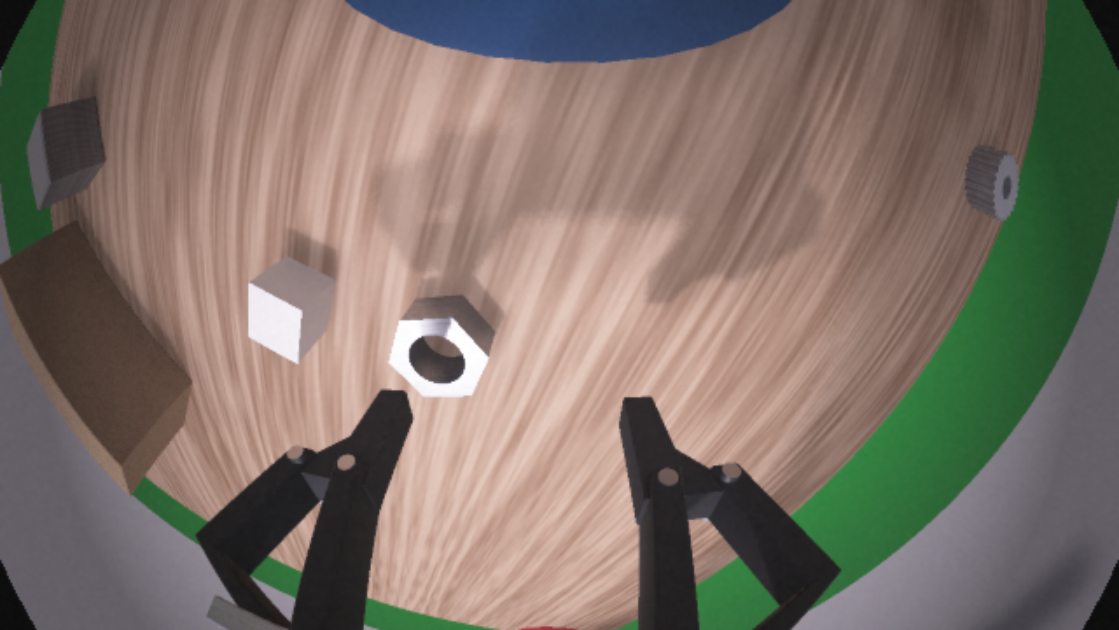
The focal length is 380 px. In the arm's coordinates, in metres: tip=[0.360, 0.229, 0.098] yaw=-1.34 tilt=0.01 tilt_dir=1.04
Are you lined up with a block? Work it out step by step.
Block: pixel (289, 308)
Going straight down, the gripper lands at: (523, 332)
Offset right in the image ≈ -0.078 m
Offset up in the image ≈ 0.021 m
Image right, in the arm's axes = (cos(yaw), sin(yaw)) = (cos(-1.34), sin(-1.34)) = (0.229, -0.973)
Image up, in the arm's axes = (-sin(yaw), cos(yaw)) = (0.973, 0.229)
Move = offset right · image right + offset up · image up = -0.078 · (0.229, -0.973) + 0.021 · (0.973, 0.229) = (0.003, 0.081) m
Target = tip + move = (0.360, 0.229) + (0.003, 0.081) = (0.363, 0.310) m
Distance to move = √(0.003² + 0.081²) = 0.081 m
Lined up (within 0.02 m)? 0.081 ≥ 0.02, so no
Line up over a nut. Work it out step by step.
Nut: pixel (434, 364)
Going straight down, the gripper lands at: (523, 332)
Offset right in the image ≈ -0.033 m
Offset up in the image ≈ -0.011 m
Image right, in the arm's axes = (cos(yaw), sin(yaw)) = (cos(-1.34), sin(-1.34)) = (0.229, -0.973)
Image up, in the arm's axes = (-sin(yaw), cos(yaw)) = (0.973, 0.229)
Move = offset right · image right + offset up · image up = -0.033 · (0.229, -0.973) + (-0.011) · (0.973, 0.229) = (-0.018, 0.030) m
Target = tip + move = (0.360, 0.229) + (-0.018, 0.030) = (0.342, 0.259) m
Distance to move = √((-0.018)² + 0.030²) = 0.035 m
Lined up before the move (within 0.02 m)? 0.035 ≥ 0.02, so no
